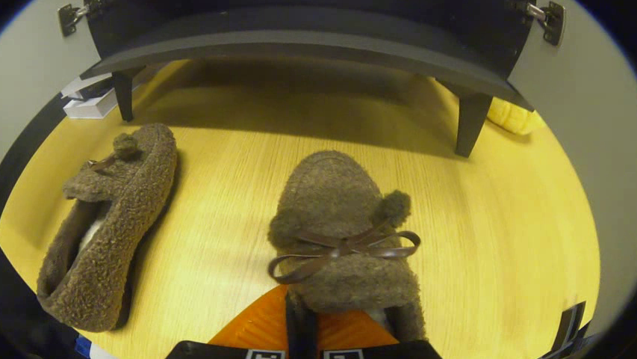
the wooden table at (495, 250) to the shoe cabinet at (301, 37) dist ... 29cm.
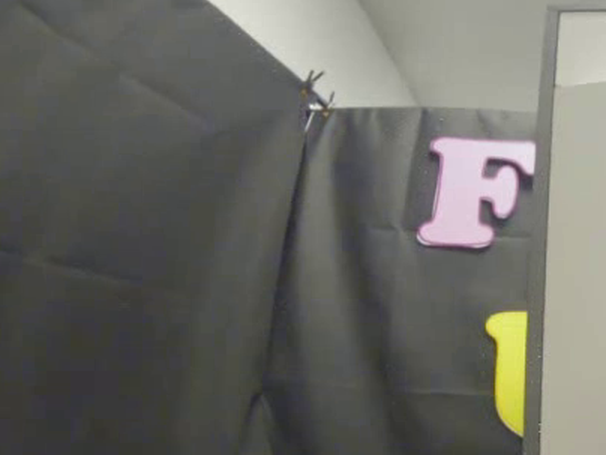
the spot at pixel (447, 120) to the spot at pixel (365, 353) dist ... 72cm.
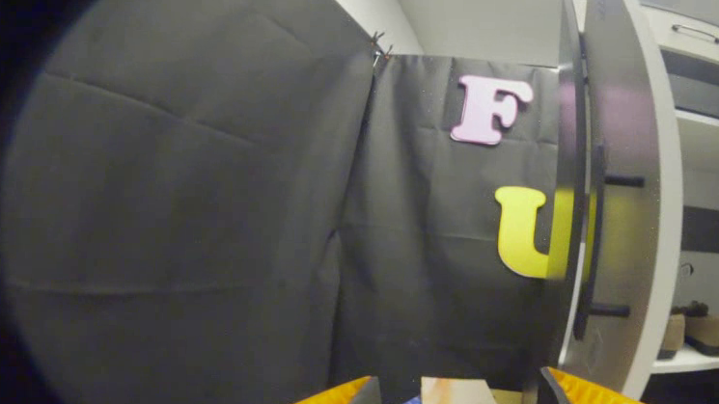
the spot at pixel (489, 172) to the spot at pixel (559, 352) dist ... 75cm.
